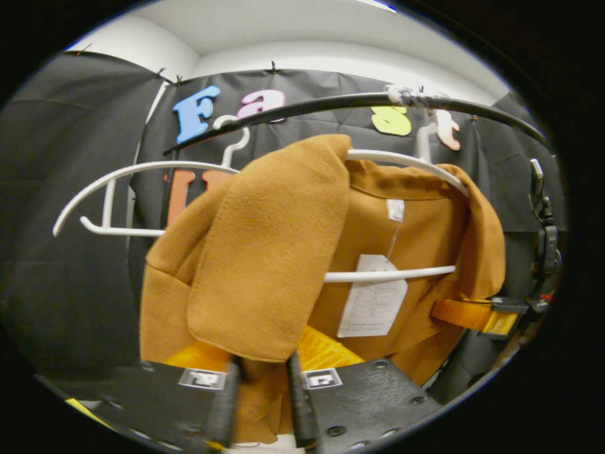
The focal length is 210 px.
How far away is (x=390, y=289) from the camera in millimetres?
134

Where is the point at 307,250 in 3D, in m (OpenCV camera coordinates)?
(0.002, 0.011, 0.088)

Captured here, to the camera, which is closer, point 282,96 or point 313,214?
point 313,214

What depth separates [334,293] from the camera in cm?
12.9

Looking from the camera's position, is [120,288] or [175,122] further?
[175,122]

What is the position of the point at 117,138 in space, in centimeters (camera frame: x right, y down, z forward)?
(-77.2, -45.7, 51.4)

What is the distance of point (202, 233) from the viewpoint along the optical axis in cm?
9.4

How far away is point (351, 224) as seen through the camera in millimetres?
124

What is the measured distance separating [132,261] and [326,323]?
3.066 feet

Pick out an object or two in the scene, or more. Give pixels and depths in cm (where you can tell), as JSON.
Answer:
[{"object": "black rail", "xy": [304, 107], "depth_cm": 17.2}, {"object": "white paper tag", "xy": [374, 302], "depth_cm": 13.3}, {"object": "brown garment", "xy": [266, 252], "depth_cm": 8.3}, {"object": "empty white hanger", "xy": [109, 204]}]

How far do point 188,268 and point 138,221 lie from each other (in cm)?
86.5

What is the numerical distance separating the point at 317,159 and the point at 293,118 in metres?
0.740

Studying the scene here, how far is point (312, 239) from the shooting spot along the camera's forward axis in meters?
0.089

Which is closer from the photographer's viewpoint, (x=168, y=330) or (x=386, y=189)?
(x=168, y=330)

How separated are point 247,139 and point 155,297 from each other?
248mm

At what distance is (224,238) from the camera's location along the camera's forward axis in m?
0.083

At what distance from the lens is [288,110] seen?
0.594ft

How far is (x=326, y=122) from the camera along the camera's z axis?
0.686m
